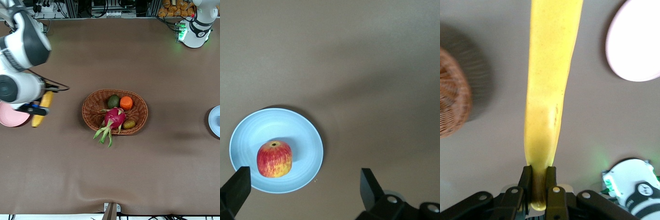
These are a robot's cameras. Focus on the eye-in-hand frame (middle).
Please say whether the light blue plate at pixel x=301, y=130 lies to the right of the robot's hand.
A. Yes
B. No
B.
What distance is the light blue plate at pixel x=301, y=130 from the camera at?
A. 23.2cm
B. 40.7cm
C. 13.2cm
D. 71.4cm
B.
